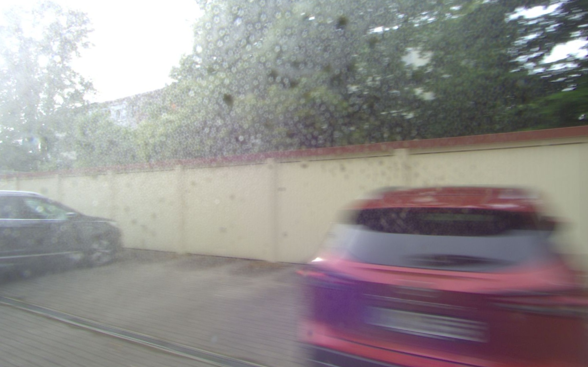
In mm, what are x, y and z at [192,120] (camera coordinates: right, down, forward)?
(-3544, -2104, 13476)

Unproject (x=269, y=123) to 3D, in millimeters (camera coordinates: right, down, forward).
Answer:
(-797, -1854, 12667)

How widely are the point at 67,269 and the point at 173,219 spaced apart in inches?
112

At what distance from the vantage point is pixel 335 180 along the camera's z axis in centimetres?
808

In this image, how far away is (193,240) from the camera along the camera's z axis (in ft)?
32.5

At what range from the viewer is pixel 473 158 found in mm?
6885

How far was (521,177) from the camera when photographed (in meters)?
6.49

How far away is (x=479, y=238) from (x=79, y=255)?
26.8 ft

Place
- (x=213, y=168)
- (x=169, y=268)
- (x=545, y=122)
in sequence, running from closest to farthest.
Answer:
(x=169, y=268), (x=213, y=168), (x=545, y=122)

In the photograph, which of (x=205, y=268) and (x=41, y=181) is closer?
(x=205, y=268)

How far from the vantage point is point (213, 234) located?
31.5 ft

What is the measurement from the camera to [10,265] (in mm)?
6986

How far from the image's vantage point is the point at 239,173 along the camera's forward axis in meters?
9.27

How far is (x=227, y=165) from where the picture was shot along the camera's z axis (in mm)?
9457

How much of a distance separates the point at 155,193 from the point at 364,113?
1171 cm

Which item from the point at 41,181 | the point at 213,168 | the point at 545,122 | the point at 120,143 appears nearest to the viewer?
the point at 213,168

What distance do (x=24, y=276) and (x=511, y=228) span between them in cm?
856

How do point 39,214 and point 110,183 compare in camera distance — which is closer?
point 39,214

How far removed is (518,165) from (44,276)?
8938mm

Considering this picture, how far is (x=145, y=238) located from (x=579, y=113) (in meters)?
12.1

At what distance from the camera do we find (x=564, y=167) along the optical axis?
20.5ft

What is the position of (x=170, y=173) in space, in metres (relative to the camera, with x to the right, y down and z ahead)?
(-3.32, -0.24, 10.38)

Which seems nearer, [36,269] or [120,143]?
[36,269]
